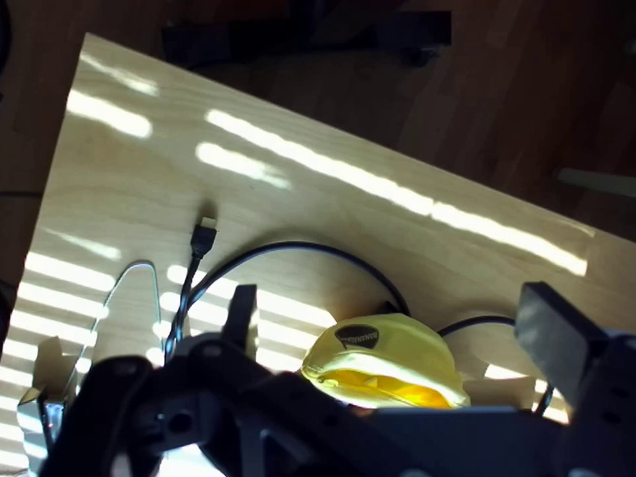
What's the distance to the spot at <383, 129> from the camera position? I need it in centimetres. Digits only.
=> 123.0
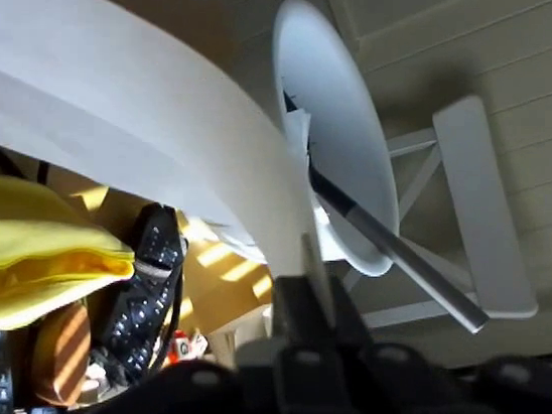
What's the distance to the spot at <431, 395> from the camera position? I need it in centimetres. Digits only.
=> 11.8
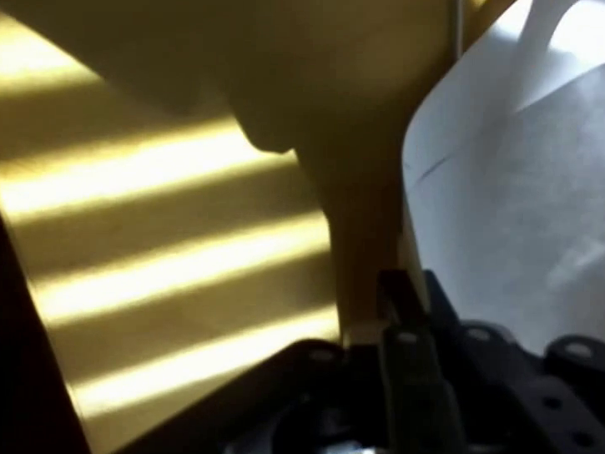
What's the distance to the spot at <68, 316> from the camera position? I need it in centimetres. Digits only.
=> 15.6
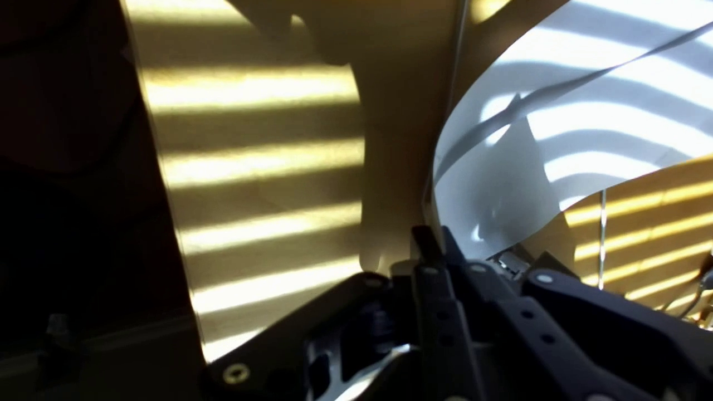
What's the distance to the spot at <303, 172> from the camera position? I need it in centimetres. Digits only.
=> 17.3
